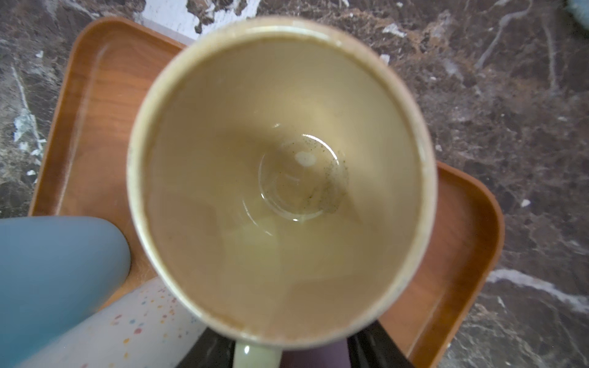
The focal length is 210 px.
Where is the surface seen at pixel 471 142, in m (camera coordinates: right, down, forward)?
(0.114, -0.025, 0.132)

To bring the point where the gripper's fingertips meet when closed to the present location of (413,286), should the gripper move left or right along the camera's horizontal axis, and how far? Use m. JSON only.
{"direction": "right", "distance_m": 0.083}

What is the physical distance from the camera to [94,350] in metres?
0.083

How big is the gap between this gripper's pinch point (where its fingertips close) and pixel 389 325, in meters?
0.093

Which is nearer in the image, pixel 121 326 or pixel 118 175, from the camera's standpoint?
pixel 121 326

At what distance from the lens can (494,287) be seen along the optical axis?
0.136 m

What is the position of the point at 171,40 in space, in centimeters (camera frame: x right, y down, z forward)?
(-8.5, -9.4, 14.5)

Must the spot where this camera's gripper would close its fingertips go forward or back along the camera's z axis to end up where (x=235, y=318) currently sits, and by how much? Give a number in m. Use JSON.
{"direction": "back", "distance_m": 0.029}

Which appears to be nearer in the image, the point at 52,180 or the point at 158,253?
the point at 158,253

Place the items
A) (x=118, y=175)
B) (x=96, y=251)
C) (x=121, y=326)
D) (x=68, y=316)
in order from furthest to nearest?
(x=118, y=175), (x=96, y=251), (x=68, y=316), (x=121, y=326)

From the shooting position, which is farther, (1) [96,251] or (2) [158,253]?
(1) [96,251]

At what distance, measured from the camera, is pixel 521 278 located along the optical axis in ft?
0.439

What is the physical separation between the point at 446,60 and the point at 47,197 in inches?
12.11

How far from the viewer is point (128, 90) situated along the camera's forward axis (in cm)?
15.6

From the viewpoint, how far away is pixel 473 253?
0.130 m

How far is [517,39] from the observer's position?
125 mm

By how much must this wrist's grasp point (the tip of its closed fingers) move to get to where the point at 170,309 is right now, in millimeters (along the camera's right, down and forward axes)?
(-64, 12, 15)

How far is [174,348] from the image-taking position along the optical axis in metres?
0.093

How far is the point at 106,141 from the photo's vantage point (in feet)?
0.529

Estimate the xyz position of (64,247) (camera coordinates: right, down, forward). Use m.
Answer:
(-0.137, 0.036, 0.124)

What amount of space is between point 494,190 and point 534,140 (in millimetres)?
36

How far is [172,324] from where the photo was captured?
102 millimetres

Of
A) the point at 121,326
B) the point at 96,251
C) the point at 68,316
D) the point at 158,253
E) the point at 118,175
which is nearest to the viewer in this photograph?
the point at 158,253

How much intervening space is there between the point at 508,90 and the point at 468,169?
1.97 inches

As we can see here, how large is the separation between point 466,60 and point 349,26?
0.076 meters

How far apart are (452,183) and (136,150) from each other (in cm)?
16.1
